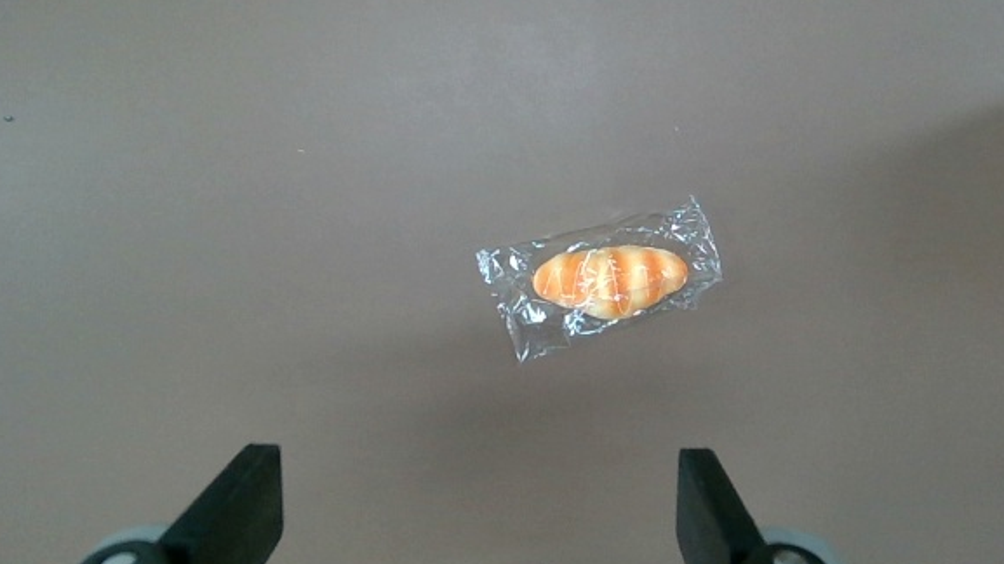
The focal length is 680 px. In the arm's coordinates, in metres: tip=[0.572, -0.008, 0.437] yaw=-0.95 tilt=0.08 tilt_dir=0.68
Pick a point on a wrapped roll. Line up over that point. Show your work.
Wrapped roll: pixel (606, 275)
Where the gripper would land: (511, 225)
Error right in the picture: about 0.084 m
Error up in the picture: about -0.045 m
Picture right, in the arm's axes = (cos(yaw), sin(yaw)) = (cos(-0.95), sin(-0.95)) = (0.582, -0.813)
Picture up, in the arm's axes = (-sin(yaw), cos(yaw)) = (0.813, 0.582)
Move = error right * picture right + error up * picture up = 0.084 * (0.582, -0.813) + (-0.045) * (0.813, 0.582) = (0.012, -0.094) m
Target = tip + move = (0.572, -0.008) + (0.012, -0.094) = (0.584, -0.102) m
Distance to move = sqrt(0.012^2 + (-0.094)^2) = 0.095 m
Lined up before the move (within 0.02 m)? 0.095 >= 0.02, so no
